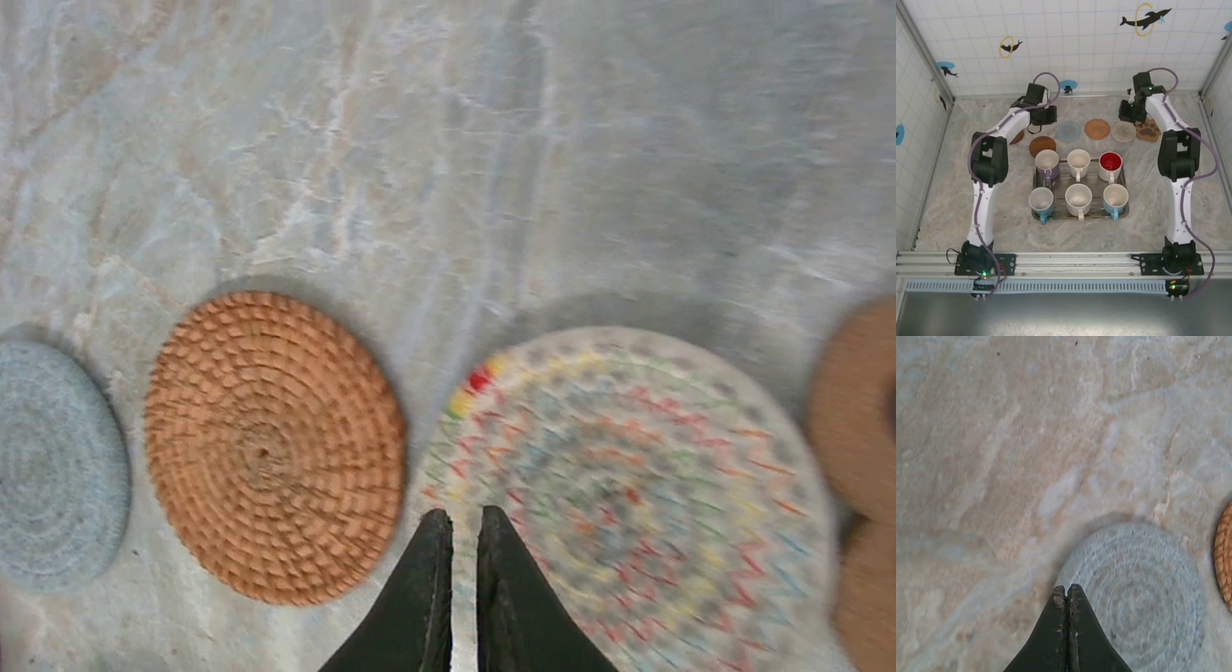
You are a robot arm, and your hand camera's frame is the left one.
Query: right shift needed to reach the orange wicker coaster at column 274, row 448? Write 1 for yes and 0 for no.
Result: 0
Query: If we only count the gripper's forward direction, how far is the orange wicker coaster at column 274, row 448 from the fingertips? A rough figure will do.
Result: 75 mm
